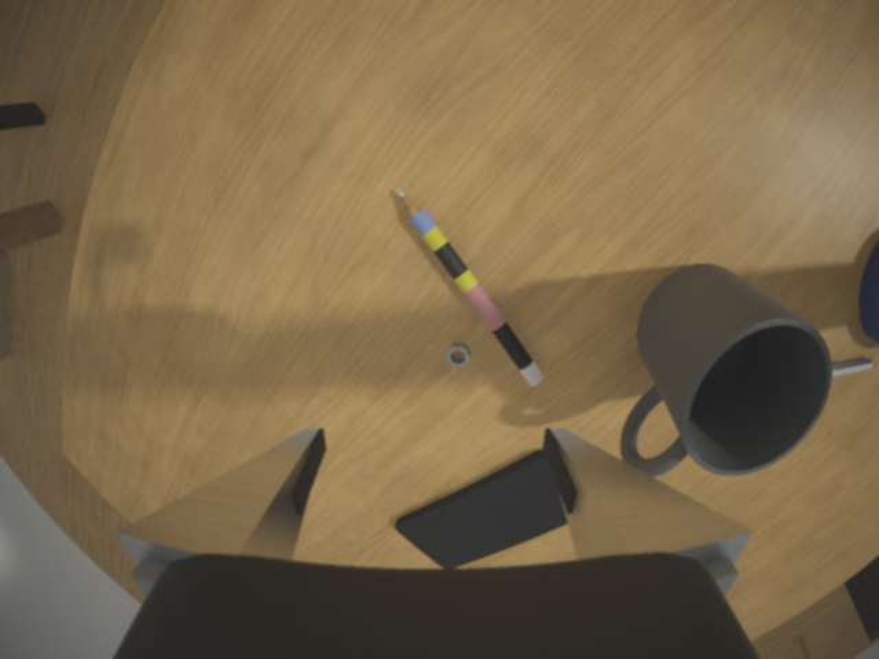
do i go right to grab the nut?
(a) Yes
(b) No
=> a
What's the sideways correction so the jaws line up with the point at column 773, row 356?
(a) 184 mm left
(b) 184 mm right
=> b
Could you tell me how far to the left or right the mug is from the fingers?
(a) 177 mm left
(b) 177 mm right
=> b
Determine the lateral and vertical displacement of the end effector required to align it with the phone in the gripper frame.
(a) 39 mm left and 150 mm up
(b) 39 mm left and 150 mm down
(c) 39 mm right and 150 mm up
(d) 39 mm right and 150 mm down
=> d
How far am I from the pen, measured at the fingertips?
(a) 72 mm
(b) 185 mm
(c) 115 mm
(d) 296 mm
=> c
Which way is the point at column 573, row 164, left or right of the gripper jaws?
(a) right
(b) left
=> a
